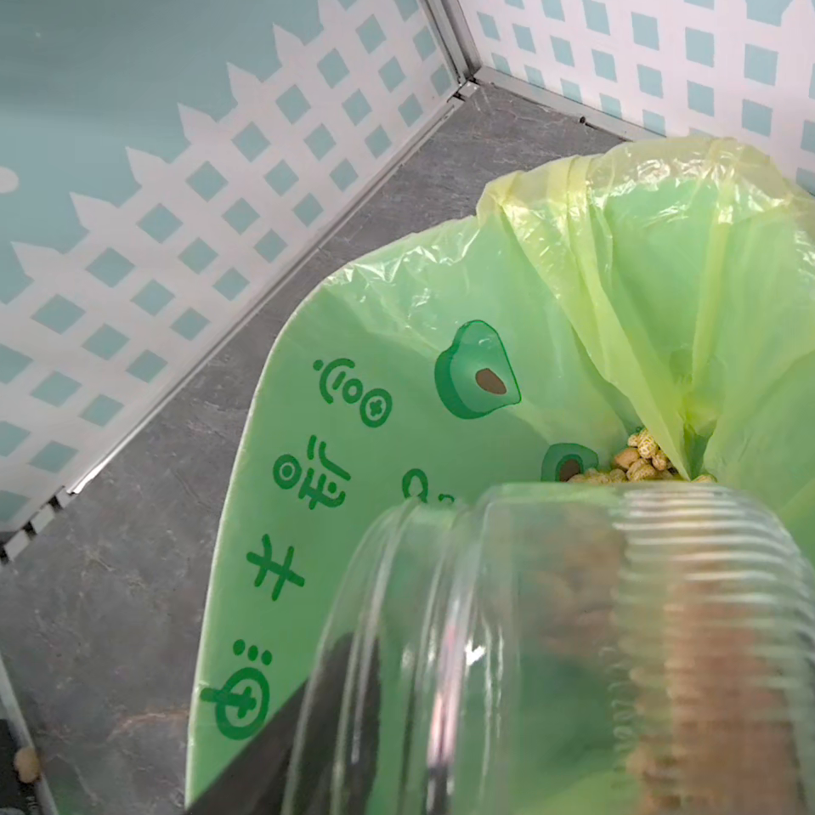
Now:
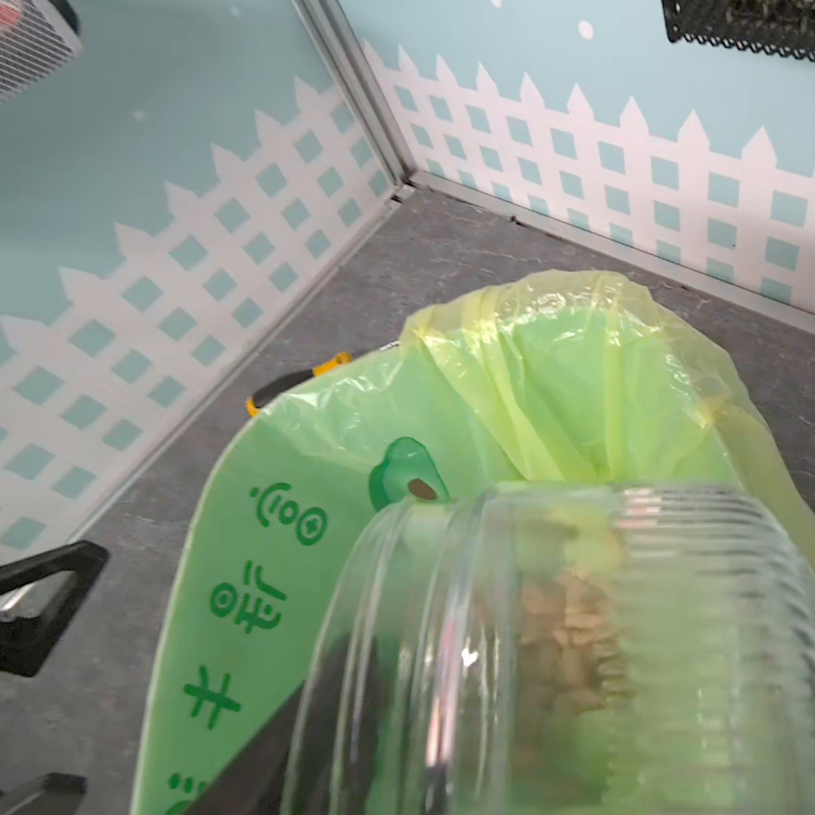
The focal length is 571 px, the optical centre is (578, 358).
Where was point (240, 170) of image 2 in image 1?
[301, 54]
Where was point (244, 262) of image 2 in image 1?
[305, 155]
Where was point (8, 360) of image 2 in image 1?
[82, 240]
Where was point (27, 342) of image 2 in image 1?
[98, 223]
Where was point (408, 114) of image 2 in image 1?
[475, 0]
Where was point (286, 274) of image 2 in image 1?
[346, 171]
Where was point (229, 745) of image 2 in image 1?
[293, 619]
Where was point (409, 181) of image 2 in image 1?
[472, 78]
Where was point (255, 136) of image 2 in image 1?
[317, 17]
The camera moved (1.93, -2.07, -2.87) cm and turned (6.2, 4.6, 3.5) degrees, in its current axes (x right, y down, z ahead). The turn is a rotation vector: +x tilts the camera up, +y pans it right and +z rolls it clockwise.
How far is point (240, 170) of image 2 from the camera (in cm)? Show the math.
In image 1: (301, 54)
Lens distortion: small, but non-square pixels can throw off triangulation
Depth by eye ≈ 64.6 cm
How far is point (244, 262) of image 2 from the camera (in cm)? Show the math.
In image 1: (305, 155)
Lens distortion: small, but non-square pixels can throw off triangulation
Depth by eye ≈ 68.9 cm
